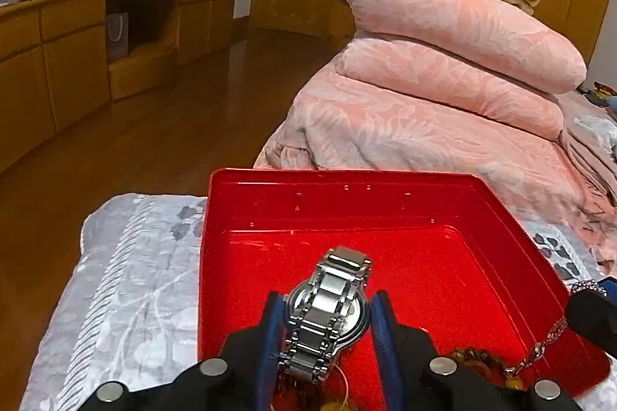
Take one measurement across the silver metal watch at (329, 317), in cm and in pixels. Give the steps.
True size ≈ 2.9 cm
Edge pixels: (295, 287), (356, 340)
Apparent size = √((356 - 295)² + (340 - 287)²) = 81 px
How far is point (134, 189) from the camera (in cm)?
108.6
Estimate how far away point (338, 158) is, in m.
0.707
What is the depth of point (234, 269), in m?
0.275
